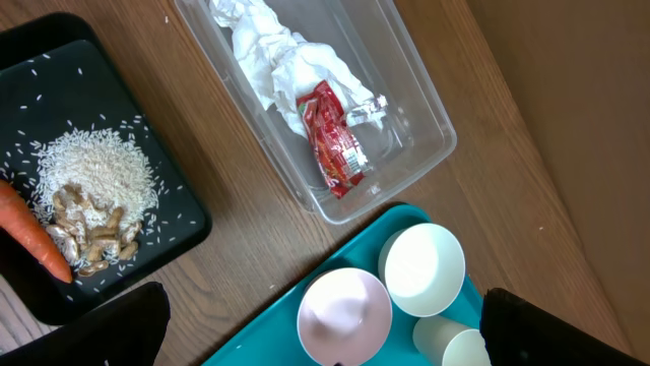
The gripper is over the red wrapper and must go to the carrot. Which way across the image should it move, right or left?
left

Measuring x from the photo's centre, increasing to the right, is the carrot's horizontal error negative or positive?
negative

